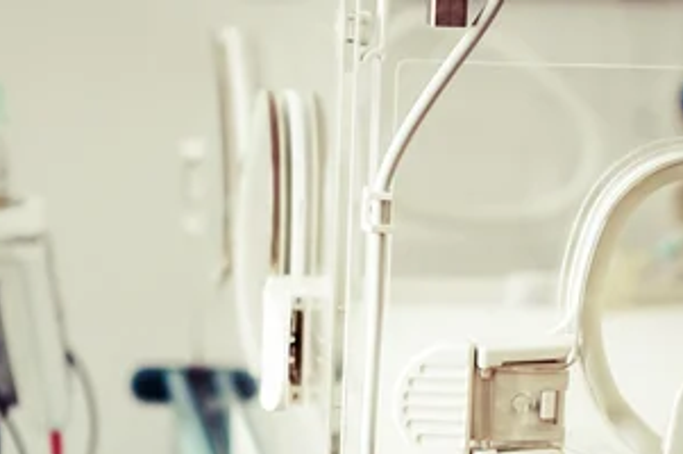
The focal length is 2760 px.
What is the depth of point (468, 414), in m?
1.469
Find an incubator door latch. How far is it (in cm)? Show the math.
Location: (486, 405)
Edge pixels: (398, 407), (566, 402)
Apparent span = √((566 − 398)² + (407 − 402)²) = 168 px
Actual span ≈ 9.0 cm
Distance from the camera = focal length × actual span / apparent span = 2760 × 9.0 / 168 = 147.9 cm
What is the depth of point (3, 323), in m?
2.171
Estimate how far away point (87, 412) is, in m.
2.298
